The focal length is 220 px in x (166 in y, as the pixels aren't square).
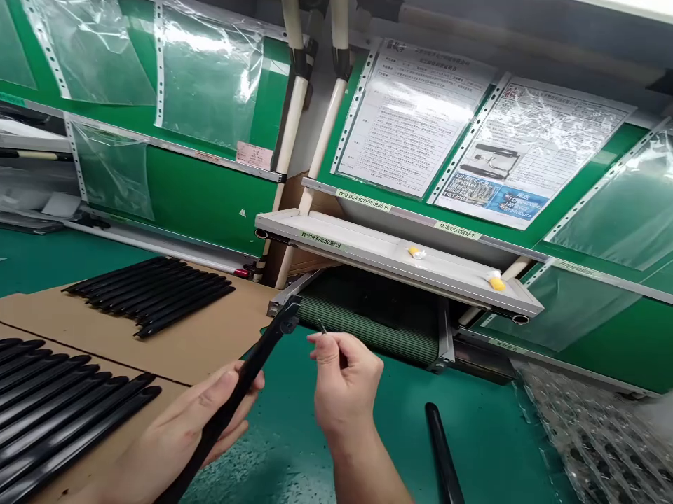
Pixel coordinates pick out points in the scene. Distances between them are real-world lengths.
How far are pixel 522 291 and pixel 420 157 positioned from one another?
44.4cm

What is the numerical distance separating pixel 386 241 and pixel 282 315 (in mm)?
369

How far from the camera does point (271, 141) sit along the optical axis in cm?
56.6

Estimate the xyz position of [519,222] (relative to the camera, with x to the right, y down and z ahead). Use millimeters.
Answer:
(397, -86, 425)

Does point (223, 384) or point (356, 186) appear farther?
point (356, 186)

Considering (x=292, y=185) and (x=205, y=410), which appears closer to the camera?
(x=205, y=410)

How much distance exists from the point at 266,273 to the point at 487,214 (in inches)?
28.73

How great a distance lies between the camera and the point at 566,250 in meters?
0.420

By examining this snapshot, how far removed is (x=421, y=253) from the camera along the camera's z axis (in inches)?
19.59

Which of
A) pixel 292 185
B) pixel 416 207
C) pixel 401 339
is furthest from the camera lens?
pixel 292 185

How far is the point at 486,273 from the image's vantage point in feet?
1.543

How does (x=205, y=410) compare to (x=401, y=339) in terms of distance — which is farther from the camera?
(x=401, y=339)

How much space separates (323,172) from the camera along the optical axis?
536 mm

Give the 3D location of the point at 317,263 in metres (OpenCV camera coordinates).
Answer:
(-0.058, 0.049, 0.752)

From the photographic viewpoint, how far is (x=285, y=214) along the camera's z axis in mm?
580

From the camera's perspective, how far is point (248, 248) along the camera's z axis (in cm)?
76.6

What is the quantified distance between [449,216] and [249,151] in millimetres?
532

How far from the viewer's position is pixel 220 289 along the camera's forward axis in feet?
2.466

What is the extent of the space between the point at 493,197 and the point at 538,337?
0.530 meters

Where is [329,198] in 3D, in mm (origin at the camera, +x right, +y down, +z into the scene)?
(-17, -197, 632)

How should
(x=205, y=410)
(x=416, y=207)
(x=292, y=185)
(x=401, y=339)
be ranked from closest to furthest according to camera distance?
(x=205, y=410) < (x=416, y=207) < (x=401, y=339) < (x=292, y=185)

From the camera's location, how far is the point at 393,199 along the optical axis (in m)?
0.499

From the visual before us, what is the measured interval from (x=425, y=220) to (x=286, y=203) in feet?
1.351
